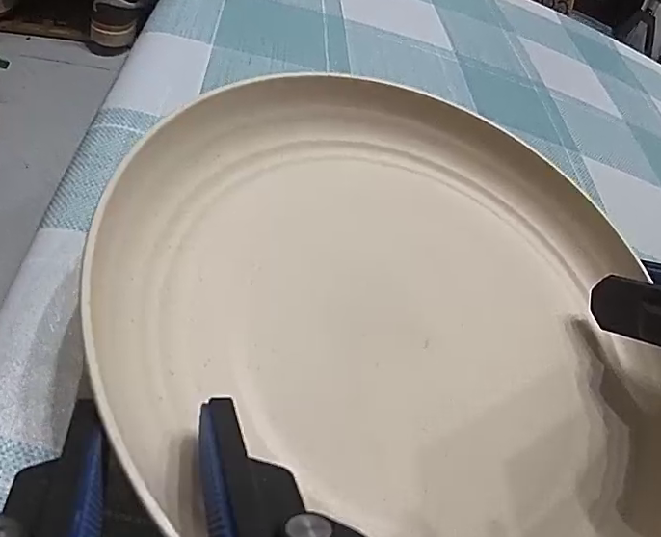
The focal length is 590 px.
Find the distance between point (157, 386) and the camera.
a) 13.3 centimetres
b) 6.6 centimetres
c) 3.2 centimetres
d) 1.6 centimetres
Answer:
a) 13.3 centimetres
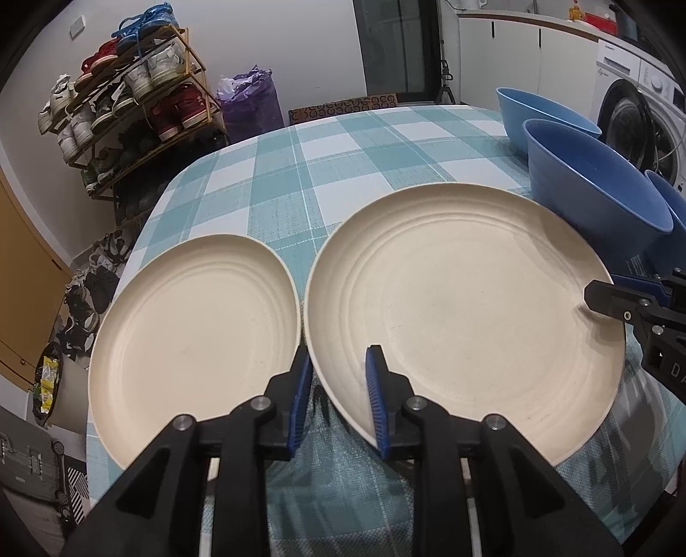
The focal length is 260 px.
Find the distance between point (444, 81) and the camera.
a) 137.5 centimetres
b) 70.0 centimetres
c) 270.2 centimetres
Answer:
a) 137.5 centimetres
